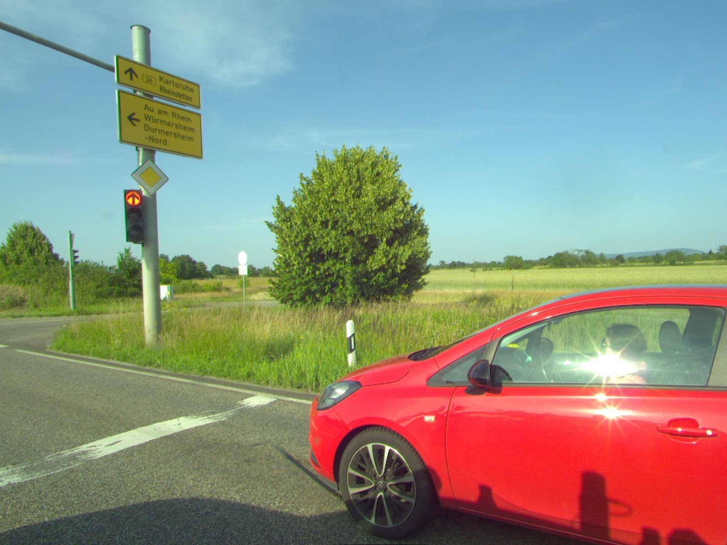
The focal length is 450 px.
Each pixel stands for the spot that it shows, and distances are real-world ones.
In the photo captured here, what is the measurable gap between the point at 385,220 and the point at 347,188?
2.01 meters

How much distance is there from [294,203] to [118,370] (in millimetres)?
11427

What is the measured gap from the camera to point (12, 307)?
84.1 feet

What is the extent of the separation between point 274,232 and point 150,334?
8.97m

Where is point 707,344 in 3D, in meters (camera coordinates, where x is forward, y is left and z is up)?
(2.48, -1.98, -0.40)

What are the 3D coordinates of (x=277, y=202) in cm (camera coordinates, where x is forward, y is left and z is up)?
(1862, 353, 277)

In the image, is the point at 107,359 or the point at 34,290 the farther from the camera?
the point at 34,290

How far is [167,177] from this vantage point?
35.1ft

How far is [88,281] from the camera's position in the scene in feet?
95.2

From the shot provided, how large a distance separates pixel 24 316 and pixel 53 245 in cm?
2333

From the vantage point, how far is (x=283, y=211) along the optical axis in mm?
18545

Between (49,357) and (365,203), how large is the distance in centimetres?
1091

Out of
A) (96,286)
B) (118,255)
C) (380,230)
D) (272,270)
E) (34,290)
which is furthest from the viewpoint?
(118,255)

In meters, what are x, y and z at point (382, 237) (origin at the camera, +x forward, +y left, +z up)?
(17.63, -0.77, 1.33)

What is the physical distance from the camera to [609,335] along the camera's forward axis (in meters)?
2.39

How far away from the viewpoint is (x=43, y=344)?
11.9 meters

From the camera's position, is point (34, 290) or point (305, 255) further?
point (34, 290)

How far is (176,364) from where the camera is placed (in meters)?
8.16

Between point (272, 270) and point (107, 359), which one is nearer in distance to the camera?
point (107, 359)

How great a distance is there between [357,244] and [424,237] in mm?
2865

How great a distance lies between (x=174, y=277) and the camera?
78677 millimetres

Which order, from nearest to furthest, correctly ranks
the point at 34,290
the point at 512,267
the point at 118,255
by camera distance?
the point at 34,290 < the point at 118,255 < the point at 512,267

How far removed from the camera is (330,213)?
57.2 ft
